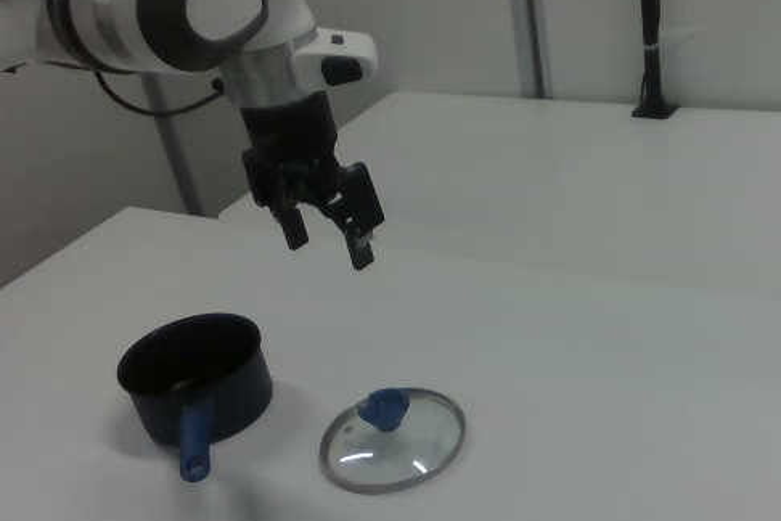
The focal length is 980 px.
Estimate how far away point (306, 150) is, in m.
0.839
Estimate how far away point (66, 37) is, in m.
0.726
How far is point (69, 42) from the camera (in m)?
0.728
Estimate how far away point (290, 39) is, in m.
0.789
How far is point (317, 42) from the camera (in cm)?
80.6
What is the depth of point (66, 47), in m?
0.734
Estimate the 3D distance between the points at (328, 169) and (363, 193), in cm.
3.9
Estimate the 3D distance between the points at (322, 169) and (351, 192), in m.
0.036
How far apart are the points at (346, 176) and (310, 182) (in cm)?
4.7
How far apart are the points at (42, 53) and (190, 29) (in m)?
0.133
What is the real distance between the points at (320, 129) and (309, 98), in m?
0.028
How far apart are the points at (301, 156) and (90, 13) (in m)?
0.202
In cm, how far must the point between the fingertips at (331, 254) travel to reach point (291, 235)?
4.7
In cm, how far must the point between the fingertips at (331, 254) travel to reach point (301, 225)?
4.8
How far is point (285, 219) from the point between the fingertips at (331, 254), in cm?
5.6
